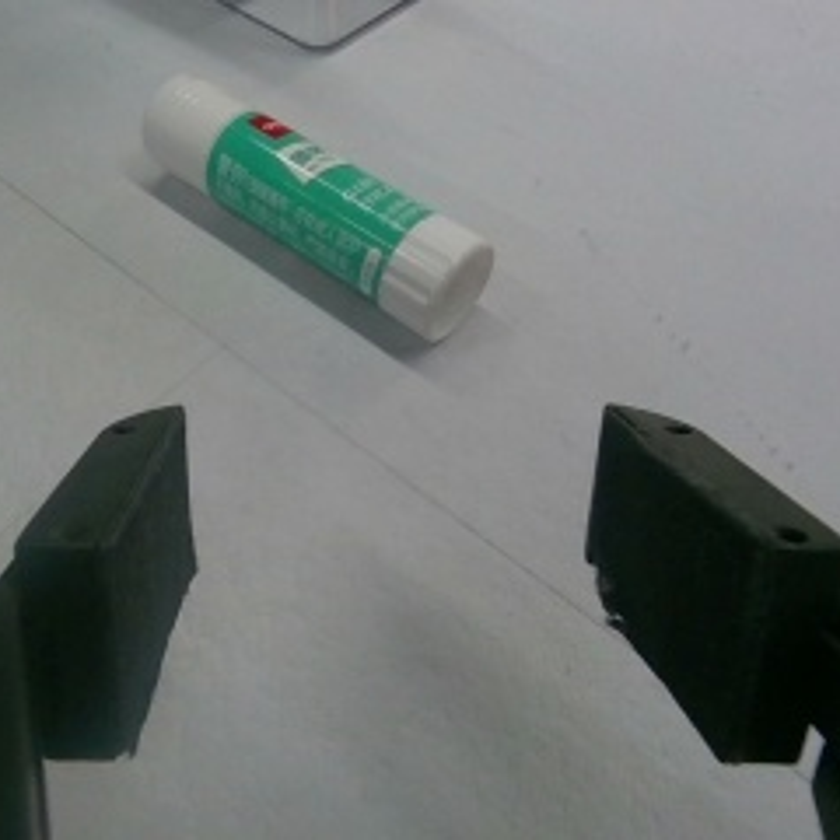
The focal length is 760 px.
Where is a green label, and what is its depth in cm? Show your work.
Position in the image: (323, 204)
Edges: (284, 239), (334, 159)
Size in the image = √((334 − 284)² + (239 − 159)²) = 94 px
Physical size ≈ 2.2 cm
Depth = focal length × physical size / size in the image = 760 × 2.2 / 94 = 17.8 cm
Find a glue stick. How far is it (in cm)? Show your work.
Position in the image: (404, 253)
Edges: (286, 243), (341, 158)
Size in the image = √((341 − 286)² + (243 − 158)²) = 101 px
Physical size ≈ 2.3 cm
Depth = focal length × physical size / size in the image = 760 × 2.3 / 101 = 17.3 cm
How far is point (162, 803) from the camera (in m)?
0.130
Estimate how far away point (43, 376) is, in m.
0.179
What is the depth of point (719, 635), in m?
0.073
